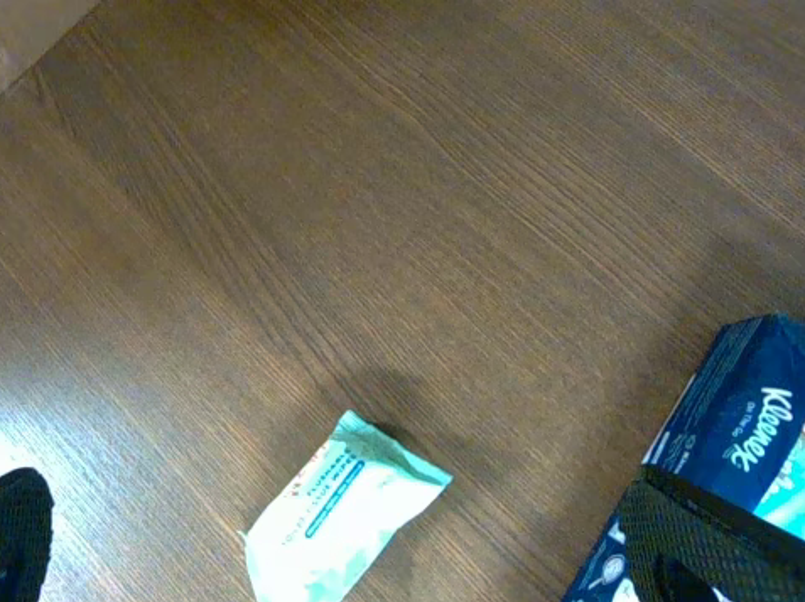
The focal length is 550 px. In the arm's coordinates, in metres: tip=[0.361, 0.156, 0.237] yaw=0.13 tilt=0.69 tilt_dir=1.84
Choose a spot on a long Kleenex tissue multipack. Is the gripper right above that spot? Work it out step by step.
Long Kleenex tissue multipack: at (778, 435)
Where the gripper would land: (397, 453)
Error right in the image ≈ 0.182 m
Error up in the image ≈ 0.012 m
Image right, in the arm's axes = (cos(yaw), sin(yaw)) = (cos(0.13), sin(0.13)) = (0.992, 0.130)
Image up, in the arm's axes = (-sin(yaw), cos(yaw)) = (-0.130, 0.992)
Move = error right × image right + error up × image up = 0.182 × (0.992, 0.130) + 0.012 × (-0.130, 0.992) = (0.179, 0.036) m
Target = tip + move = (0.361, 0.156) + (0.179, 0.036) = (0.540, 0.192) m
Distance to move = √(0.179² + 0.036²) = 0.183 m
Lined up (within 0.02 m)? 0.183 ≥ 0.02, so no
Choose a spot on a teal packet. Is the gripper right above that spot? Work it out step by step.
Teal packet: at (365, 486)
Where the gripper would land: (397, 453)
Error right in the image ≈ -0.016 m
Error up in the image ≈ -0.016 m
Image right, in the arm's axes = (cos(yaw), sin(yaw)) = (cos(0.13), sin(0.13)) = (0.992, 0.130)
Image up, in the arm's axes = (-sin(yaw), cos(yaw)) = (-0.130, 0.992)
Move = error right × image right + error up × image up = -0.016 × (0.992, 0.130) + (-0.016) × (-0.130, 0.992) = (-0.014, -0.018) m
Target = tip + move = (0.361, 0.156) + (-0.014, -0.018) = (0.347, 0.138) m
Distance to move = √((-0.014)² + (-0.018)²) = 0.023 m
Lined up (within 0.02 m)? 0.023 ≥ 0.02, so no
